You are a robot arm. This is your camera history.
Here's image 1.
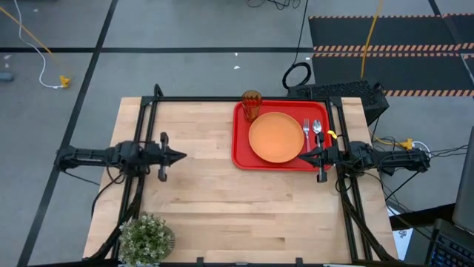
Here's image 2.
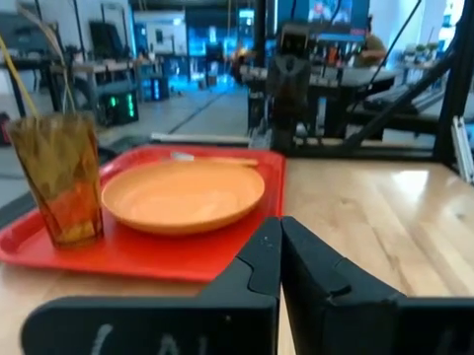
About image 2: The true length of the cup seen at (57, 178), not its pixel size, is 16.0cm.
